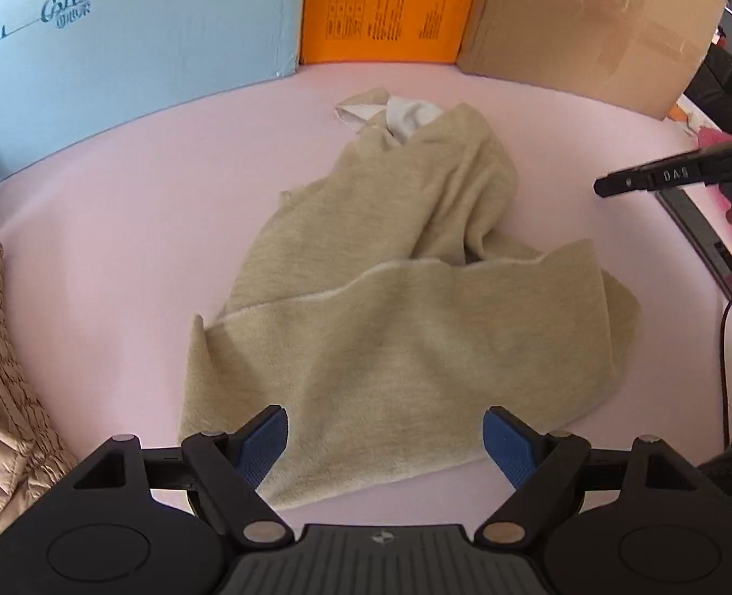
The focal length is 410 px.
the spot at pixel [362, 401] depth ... 7.8 inches
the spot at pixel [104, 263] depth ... 9.1 inches
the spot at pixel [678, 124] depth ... 22.4 inches
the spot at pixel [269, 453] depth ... 4.6 inches
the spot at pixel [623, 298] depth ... 10.1 inches
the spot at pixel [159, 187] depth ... 10.8 inches
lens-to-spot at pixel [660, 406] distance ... 8.5 inches
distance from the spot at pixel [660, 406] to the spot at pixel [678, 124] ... 26.7 inches
